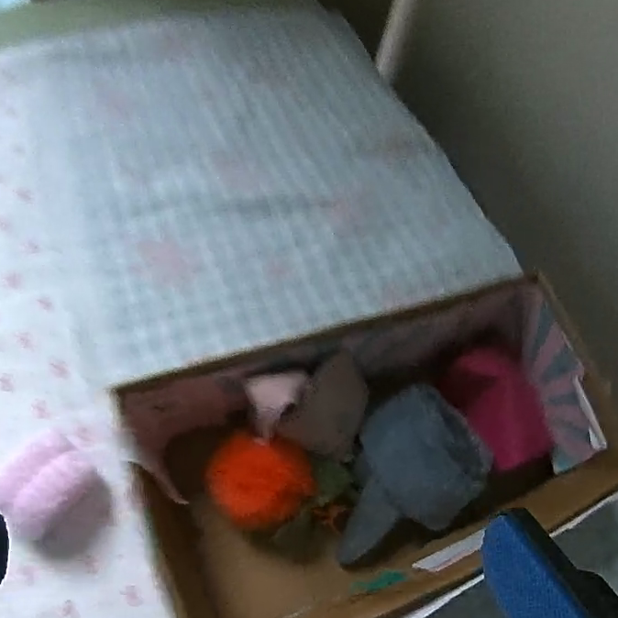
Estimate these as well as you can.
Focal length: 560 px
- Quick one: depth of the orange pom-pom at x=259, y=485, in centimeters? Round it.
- I'd say 37 cm.
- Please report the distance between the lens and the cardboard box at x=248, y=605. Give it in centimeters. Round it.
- That's 38 cm.
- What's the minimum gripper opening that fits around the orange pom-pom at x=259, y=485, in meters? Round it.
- About 0.07 m, judging by the image.
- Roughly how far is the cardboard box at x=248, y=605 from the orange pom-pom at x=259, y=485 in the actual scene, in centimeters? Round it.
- That's roughly 9 cm.
